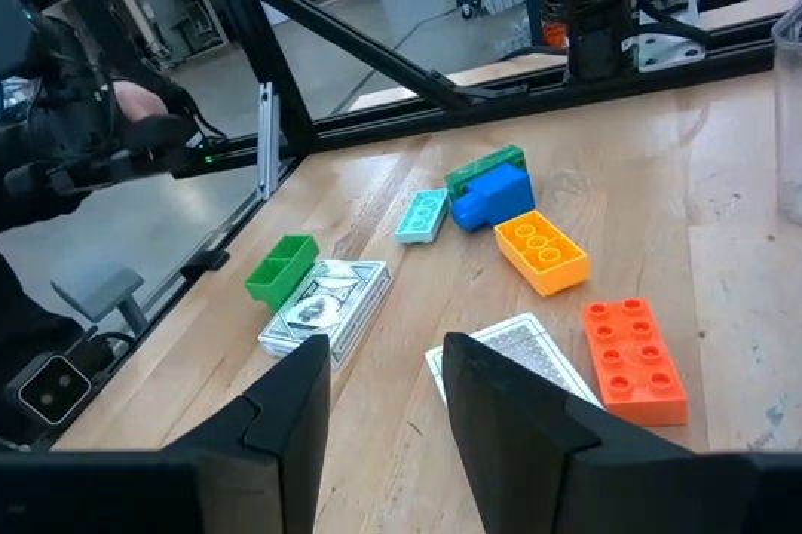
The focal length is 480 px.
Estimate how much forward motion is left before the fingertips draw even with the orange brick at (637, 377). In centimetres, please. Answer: about 9.0 cm
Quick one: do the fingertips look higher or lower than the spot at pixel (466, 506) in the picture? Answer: higher
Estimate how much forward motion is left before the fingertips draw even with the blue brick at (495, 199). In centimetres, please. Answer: about 26.3 cm
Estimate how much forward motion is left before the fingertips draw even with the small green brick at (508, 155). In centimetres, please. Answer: about 30.3 cm
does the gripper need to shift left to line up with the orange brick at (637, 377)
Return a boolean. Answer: false
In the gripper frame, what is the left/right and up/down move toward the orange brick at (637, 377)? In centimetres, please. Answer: right: 12.6 cm / down: 6.6 cm
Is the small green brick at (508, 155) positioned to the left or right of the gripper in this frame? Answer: right
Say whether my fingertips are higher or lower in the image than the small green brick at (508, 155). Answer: lower
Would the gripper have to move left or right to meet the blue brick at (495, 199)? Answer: right
